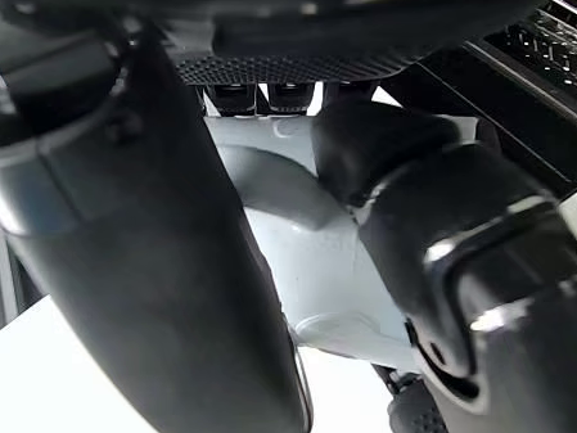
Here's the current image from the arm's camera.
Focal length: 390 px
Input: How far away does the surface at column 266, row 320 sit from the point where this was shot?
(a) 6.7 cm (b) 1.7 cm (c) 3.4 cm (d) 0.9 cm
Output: a
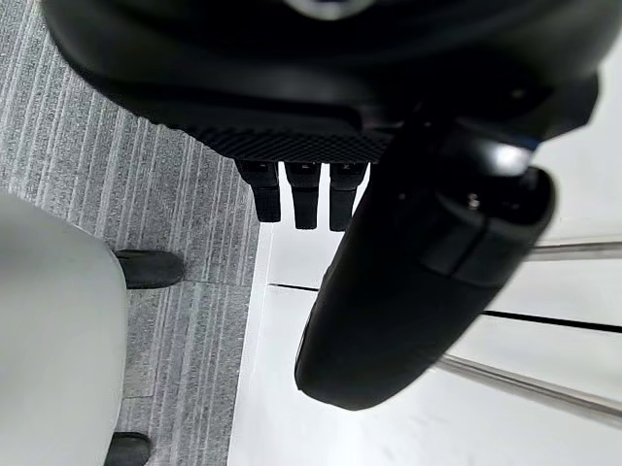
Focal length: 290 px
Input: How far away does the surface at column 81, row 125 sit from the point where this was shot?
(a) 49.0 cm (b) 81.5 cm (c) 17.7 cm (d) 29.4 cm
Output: a
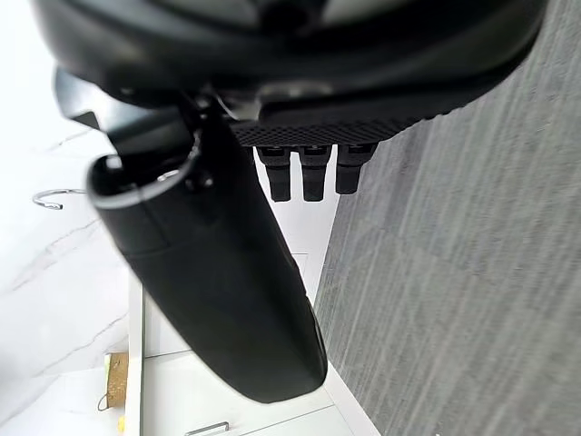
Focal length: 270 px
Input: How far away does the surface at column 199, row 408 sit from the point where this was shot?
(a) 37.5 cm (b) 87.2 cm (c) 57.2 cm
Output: b
